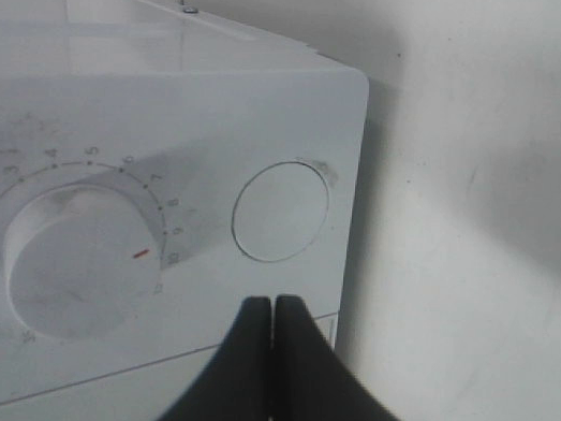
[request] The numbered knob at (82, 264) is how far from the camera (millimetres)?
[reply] 141
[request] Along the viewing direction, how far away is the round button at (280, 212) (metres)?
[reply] 0.184
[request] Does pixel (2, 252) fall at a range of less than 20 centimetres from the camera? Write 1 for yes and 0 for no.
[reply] 1
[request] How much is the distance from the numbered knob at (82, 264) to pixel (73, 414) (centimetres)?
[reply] 6.6
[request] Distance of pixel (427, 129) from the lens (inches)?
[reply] 7.0
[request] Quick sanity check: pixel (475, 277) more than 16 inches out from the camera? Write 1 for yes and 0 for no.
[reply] 0
